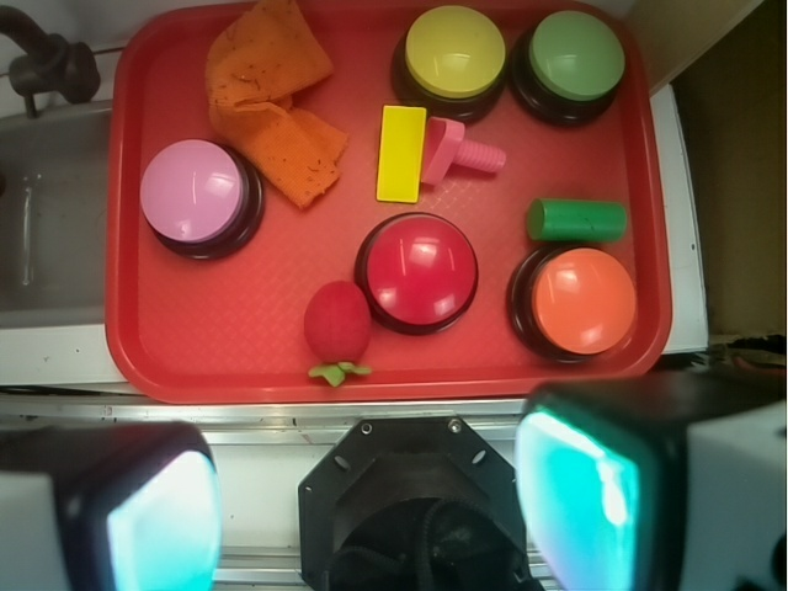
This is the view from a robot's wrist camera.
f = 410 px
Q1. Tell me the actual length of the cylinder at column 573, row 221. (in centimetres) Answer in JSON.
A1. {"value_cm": 6.9}

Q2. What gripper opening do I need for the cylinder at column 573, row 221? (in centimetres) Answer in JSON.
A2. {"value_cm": 2.7}

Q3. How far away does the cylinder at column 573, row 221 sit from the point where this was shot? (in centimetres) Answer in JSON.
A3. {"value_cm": 27.3}

